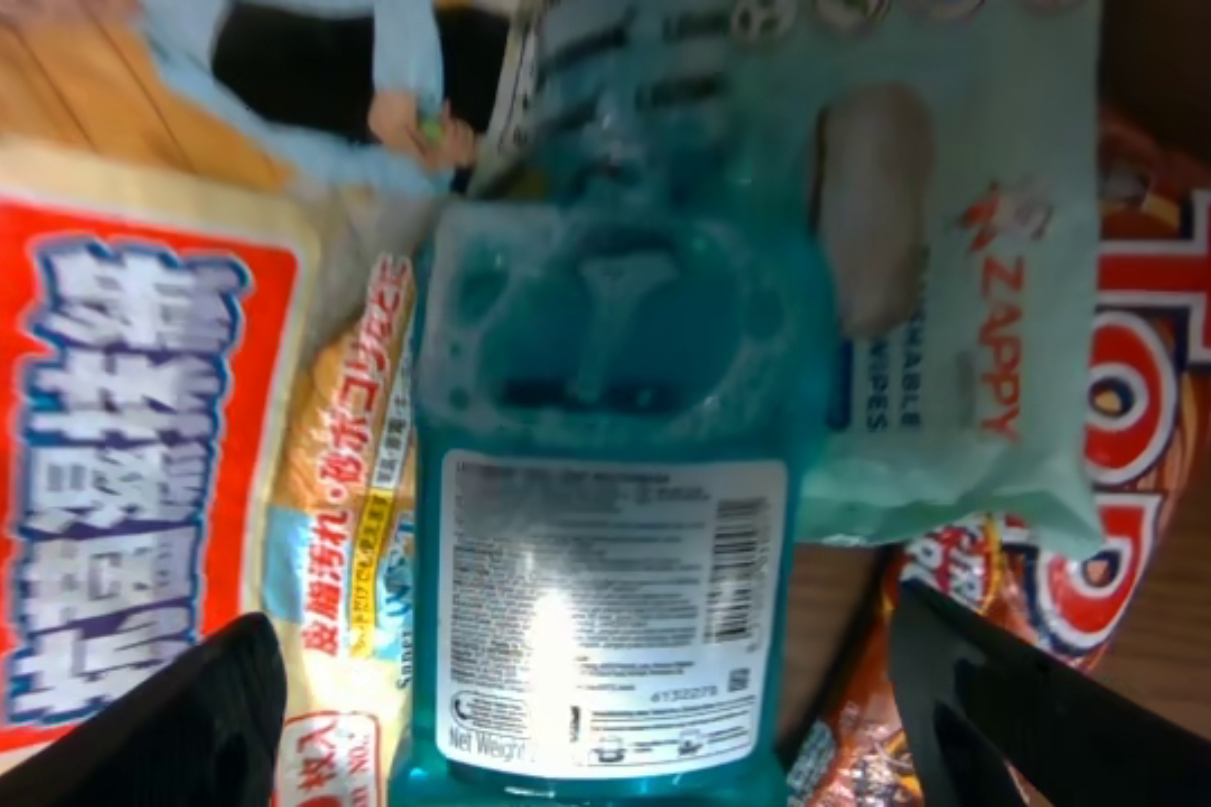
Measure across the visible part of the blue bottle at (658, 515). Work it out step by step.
True span ≈ 6.1 cm
Edge pixels: (419, 501), (793, 523)
Span in the image = √((793 − 419)² + (523 − 501)²) = 375 px
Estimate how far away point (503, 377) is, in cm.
10.9
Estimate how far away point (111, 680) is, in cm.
11.8
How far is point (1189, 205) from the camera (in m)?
0.135
